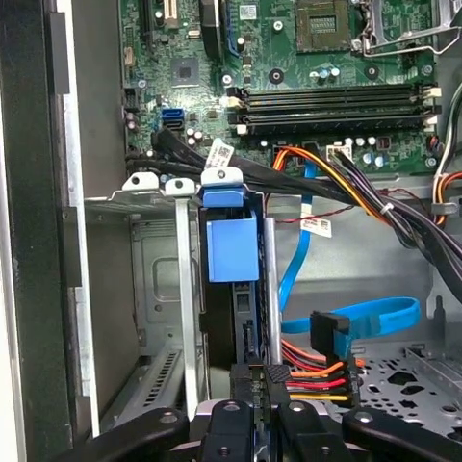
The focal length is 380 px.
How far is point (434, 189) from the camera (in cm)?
28.8
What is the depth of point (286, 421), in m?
0.11
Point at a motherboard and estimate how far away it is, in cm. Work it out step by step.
Pixel: (259, 76)
Endpoints: (123, 87), (434, 87)
Apparent span = 434 - 123 = 311 px
Actual span ≈ 23.7 cm
Distance = focal length × actual span / apparent span = 380 × 23.7 / 311 = 29.0 cm
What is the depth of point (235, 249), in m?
0.16
